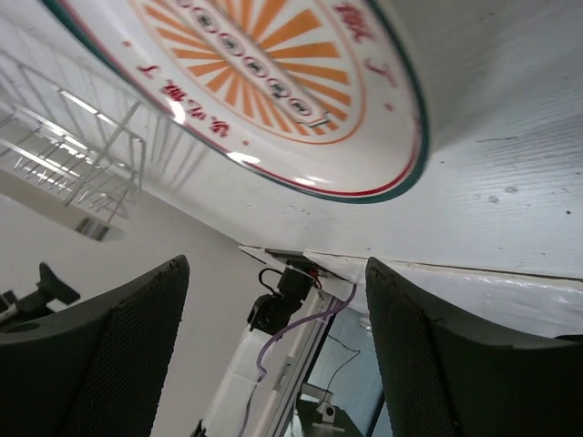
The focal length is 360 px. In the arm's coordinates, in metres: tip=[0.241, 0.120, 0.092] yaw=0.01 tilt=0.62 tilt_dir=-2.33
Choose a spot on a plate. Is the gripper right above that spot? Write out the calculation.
Plate: pixel (301, 88)
Spot straight below the gripper: (343, 134)
Offset right in the picture ≈ -0.023 m
Offset up in the picture ≈ 0.019 m
Picture right, in the arm's axes = (cos(yaw), sin(yaw)) = (cos(0.01), sin(0.01)) = (1.000, 0.010)
Picture up, in the arm's axes = (-sin(yaw), cos(yaw)) = (-0.010, 1.000)
Move = offset right × picture right + offset up × picture up = -0.023 × (1.000, 0.010) + 0.019 × (-0.010, 1.000) = (-0.023, 0.019) m
New position = tip + move = (0.241, 0.120) + (-0.023, 0.019) = (0.218, 0.139) m
Length of the move = √((-0.023)² + 0.019²) = 0.030 m
Lined up (within 0.02 m)? 0.030 ≥ 0.02, so no
